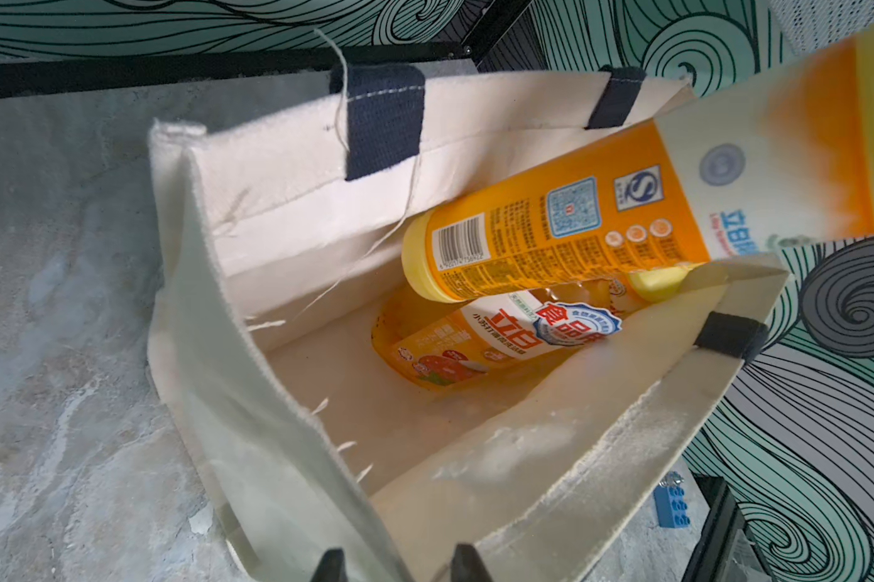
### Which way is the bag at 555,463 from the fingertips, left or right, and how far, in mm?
68 mm right

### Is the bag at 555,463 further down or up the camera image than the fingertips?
up

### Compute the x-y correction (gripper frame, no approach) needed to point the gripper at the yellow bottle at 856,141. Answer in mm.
122 mm right, 77 mm up

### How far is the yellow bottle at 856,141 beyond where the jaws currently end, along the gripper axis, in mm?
58 mm

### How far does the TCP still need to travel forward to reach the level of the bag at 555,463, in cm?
7.6 cm

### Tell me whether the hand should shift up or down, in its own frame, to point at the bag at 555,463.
down

